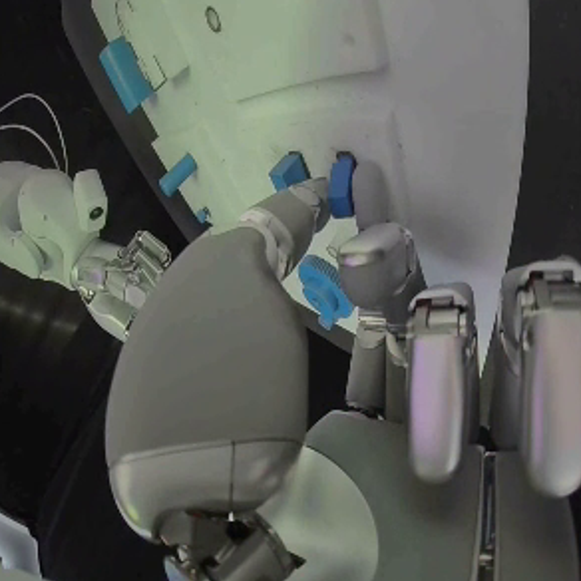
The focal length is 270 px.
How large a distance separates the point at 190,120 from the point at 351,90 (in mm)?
181

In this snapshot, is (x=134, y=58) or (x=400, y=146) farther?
(x=134, y=58)

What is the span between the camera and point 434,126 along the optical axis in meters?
0.085

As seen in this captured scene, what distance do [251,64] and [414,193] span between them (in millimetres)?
99

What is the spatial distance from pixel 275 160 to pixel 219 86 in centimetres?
6.0

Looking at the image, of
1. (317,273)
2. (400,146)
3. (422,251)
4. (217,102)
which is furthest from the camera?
(317,273)

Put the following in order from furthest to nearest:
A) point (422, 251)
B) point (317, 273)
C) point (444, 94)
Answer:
point (317, 273)
point (422, 251)
point (444, 94)

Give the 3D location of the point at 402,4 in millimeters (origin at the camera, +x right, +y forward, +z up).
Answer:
(34, 62, 76)

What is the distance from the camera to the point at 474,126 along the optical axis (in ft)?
0.241

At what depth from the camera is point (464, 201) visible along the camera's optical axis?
0.321ft

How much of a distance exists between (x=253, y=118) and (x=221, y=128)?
50 mm

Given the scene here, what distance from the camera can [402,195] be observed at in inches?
4.61

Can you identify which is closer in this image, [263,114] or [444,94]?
[444,94]

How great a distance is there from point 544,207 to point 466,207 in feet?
0.115

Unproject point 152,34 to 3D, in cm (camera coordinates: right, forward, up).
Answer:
(-10.5, 14.3, 13.8)

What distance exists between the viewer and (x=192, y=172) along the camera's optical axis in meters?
0.246

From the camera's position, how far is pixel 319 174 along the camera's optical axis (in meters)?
0.140

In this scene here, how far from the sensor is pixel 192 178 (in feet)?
0.923

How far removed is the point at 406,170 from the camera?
10.8cm

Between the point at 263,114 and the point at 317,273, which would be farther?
the point at 317,273

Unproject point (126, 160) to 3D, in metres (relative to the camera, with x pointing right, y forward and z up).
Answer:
(-0.690, 0.951, 0.402)

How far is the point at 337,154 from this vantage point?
12.0 cm

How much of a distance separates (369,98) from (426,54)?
1.22 inches
